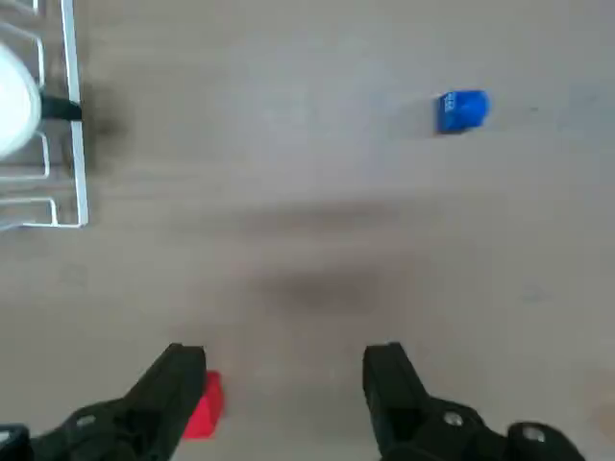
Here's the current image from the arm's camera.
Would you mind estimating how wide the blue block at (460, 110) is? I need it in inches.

Roughly 1.4 in

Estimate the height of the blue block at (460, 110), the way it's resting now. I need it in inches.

Roughly 2.0 in

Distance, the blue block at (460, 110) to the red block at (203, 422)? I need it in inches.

Roughly 15.1 in

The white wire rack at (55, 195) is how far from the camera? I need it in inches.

Roughly 15.1 in

